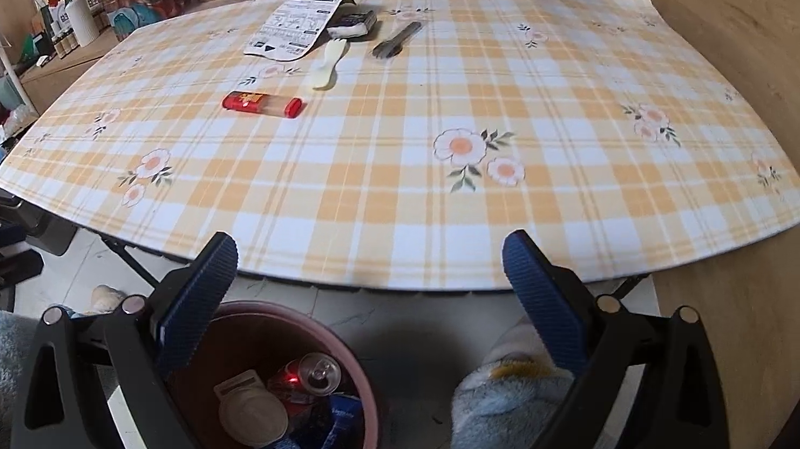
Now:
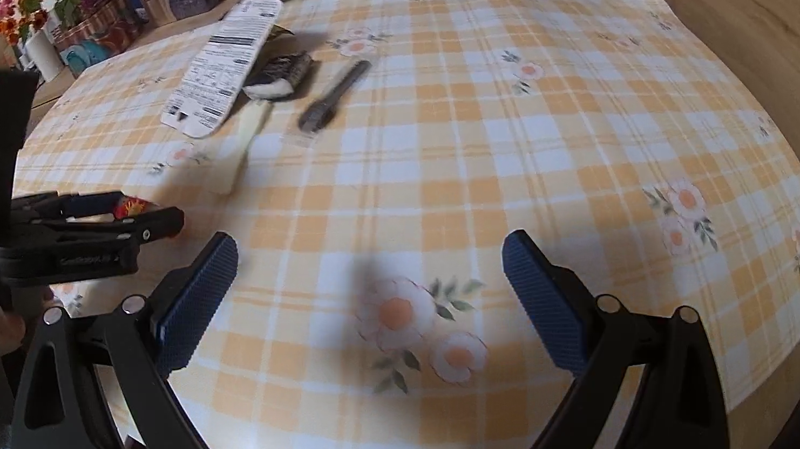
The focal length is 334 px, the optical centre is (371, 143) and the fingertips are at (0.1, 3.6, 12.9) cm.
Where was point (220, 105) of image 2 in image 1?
[305, 40]
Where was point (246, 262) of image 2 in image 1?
[346, 124]
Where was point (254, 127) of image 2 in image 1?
[339, 53]
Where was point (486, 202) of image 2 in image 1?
[511, 96]
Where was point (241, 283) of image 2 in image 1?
[343, 135]
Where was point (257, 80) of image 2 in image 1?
[338, 25]
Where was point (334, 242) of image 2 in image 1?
[412, 111]
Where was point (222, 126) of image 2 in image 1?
[308, 54]
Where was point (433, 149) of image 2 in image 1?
[473, 69]
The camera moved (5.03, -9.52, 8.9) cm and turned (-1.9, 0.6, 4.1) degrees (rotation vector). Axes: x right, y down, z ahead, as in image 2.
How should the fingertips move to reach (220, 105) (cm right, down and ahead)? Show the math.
Match in image 1: (305, 40)
Lens distortion: too large to triangulate
Estimated depth ~ 29.4 cm
Right of the camera ~ -14.4 cm
Down from the camera ~ -3.6 cm
Offset = (right, down, depth) - fingertips = (-14.4, -3.6, 29.4) - (0.1, 3.6, 12.9) = (-14.5, -7.2, 16.5) cm
If I closed now, would that point be between the fingertips? no
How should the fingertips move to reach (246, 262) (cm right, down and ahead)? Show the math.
Match in image 1: (346, 124)
Lens distortion: too large to triangulate
Estimated depth ~ 18.1 cm
Right of the camera ~ -7.5 cm
Down from the camera ~ 7.2 cm
Offset = (right, down, depth) - fingertips = (-7.5, 7.2, 18.1) - (0.1, 3.6, 12.9) = (-7.6, 3.6, 5.2) cm
If I closed now, would that point be between the fingertips? no
